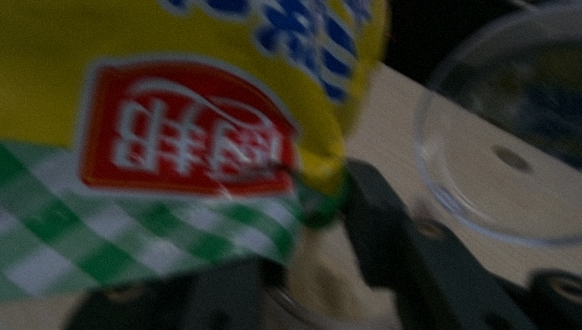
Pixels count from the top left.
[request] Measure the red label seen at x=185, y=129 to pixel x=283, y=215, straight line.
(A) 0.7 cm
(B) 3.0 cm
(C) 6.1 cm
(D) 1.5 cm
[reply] B
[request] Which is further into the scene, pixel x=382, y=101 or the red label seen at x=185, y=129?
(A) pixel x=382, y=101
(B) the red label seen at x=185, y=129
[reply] A
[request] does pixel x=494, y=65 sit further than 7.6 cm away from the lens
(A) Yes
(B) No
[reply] A
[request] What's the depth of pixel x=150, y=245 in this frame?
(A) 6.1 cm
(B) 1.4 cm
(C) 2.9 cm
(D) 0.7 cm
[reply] A
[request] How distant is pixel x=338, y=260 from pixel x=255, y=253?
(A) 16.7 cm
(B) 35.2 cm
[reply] A
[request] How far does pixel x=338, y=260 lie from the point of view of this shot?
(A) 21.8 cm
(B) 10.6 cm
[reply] A
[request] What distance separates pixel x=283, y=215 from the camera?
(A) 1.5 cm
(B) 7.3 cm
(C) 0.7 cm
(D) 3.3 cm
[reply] B
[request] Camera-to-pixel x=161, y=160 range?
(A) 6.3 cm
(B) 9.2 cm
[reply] A
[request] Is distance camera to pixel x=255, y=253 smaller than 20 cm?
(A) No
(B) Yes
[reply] B
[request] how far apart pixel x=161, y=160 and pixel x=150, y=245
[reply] 1.8 cm
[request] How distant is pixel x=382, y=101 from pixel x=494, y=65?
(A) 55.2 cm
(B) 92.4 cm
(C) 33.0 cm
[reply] C
